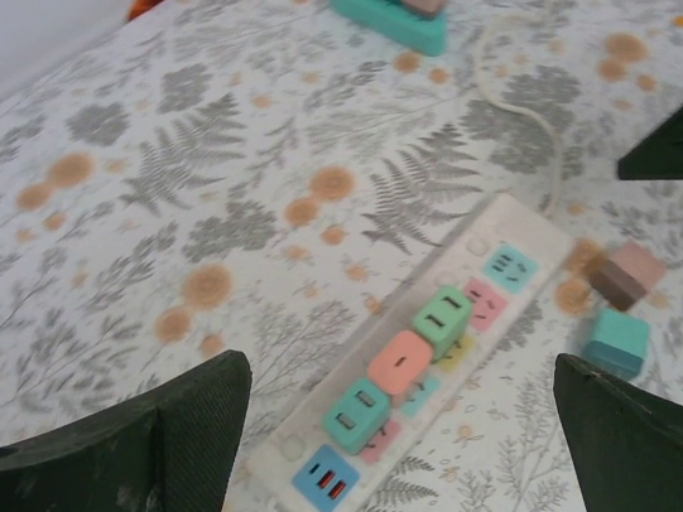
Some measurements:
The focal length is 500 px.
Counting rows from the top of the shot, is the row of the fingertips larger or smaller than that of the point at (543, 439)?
The row number is smaller for the fingertips.

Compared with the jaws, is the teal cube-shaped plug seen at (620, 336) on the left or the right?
Right, no doubt.

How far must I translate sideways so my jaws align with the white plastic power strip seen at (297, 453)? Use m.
Close to 0.068 meters left.

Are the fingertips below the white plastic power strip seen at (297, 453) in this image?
No.

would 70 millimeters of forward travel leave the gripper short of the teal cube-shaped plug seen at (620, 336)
yes

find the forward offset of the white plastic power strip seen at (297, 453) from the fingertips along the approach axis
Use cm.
5.3 centimeters from the fingertips.

